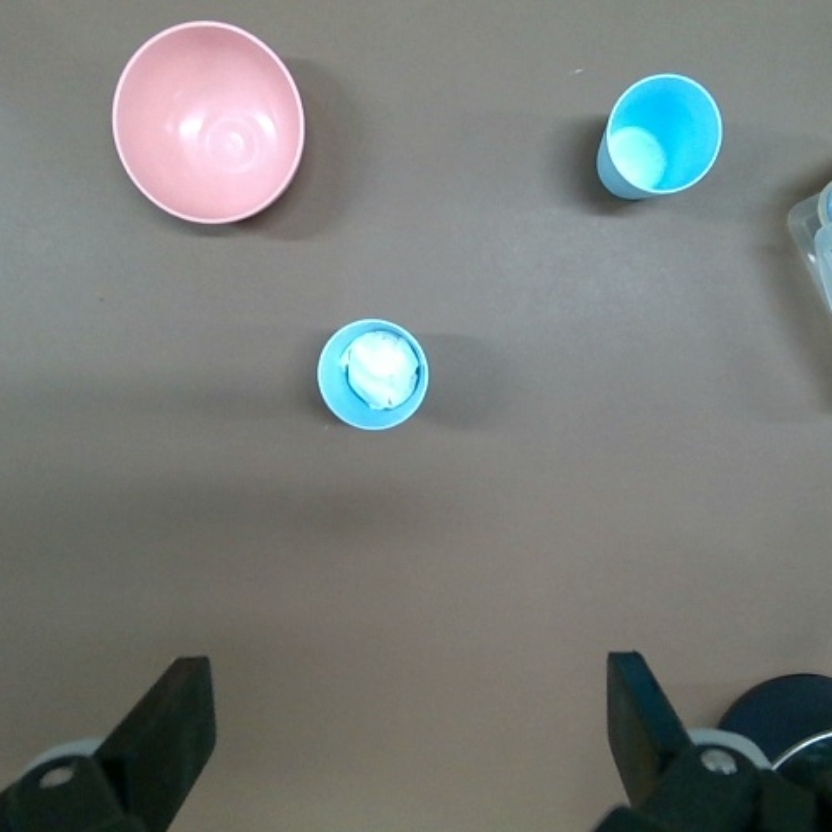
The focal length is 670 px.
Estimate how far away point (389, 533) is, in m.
0.568
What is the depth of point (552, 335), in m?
0.545
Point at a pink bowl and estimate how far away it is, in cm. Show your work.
Position in the image: (207, 104)
Edges: (113, 122), (304, 122)
Size in the image = 304 - 113 = 191 px
Real size: about 13.3 cm
Distance = focal length * real size / size in the image = 670 * 13.3 / 191 = 46.7 cm
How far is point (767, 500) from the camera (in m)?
0.565
